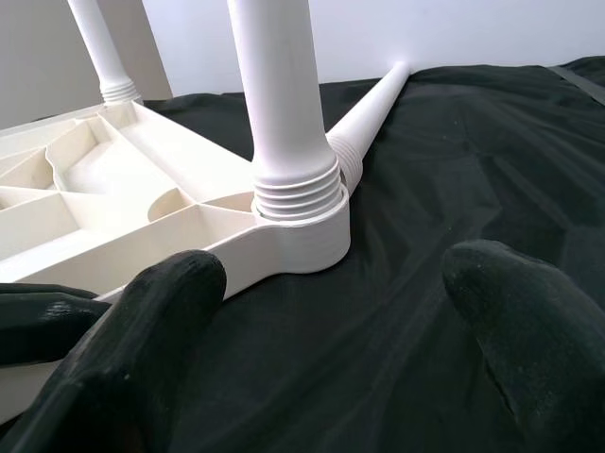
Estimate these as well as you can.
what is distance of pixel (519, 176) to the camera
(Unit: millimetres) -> 249
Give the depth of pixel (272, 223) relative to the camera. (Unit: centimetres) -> 18.7
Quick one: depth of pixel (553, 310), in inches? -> 2.6
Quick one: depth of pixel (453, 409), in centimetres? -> 12.1
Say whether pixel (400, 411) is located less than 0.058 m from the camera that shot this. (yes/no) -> No
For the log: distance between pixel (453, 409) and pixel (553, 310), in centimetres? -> 7.0
